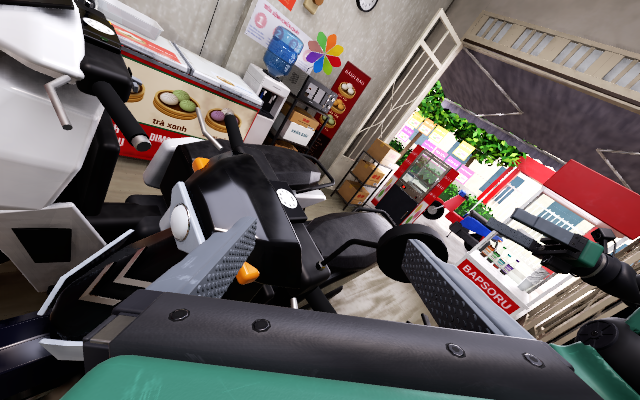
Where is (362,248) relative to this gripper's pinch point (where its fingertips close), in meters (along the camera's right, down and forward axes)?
(0.188, 0.191, 0.950)

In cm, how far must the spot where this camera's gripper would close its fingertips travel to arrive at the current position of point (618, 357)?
38.2

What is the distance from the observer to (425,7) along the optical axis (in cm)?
299.5

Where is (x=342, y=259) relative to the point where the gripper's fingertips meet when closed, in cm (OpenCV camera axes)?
(8.2, 20.6, 80.4)

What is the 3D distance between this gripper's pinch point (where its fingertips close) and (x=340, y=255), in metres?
0.828

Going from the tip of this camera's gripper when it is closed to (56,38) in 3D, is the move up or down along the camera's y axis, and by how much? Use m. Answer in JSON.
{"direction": "up", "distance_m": 0.332}

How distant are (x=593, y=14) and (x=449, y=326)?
12.634ft

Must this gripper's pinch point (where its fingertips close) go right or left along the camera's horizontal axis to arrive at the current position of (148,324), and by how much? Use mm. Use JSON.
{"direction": "left", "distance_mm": 48}

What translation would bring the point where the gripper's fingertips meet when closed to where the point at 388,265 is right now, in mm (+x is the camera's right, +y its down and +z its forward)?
(99, 70, 202)

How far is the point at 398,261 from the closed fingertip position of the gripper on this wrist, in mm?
234

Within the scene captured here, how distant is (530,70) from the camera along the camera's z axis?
8.616ft

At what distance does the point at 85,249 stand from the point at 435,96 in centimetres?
980.4

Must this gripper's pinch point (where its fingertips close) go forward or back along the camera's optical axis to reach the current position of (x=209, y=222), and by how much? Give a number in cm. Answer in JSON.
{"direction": "forward", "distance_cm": 21.3}

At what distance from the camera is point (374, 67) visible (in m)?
3.182

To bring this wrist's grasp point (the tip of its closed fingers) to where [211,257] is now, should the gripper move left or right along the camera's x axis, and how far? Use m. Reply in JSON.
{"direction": "left", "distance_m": 0.057}

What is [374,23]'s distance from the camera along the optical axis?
275.6cm

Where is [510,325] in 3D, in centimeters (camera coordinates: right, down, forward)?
(7.3, 4.8, 9.5)

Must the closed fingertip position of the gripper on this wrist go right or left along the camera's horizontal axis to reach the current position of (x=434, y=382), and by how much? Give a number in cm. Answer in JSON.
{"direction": "right", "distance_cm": 1.7}

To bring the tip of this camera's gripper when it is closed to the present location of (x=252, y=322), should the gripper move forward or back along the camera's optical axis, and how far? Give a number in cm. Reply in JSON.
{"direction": "back", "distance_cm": 12.0}

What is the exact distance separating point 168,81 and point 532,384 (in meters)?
1.991
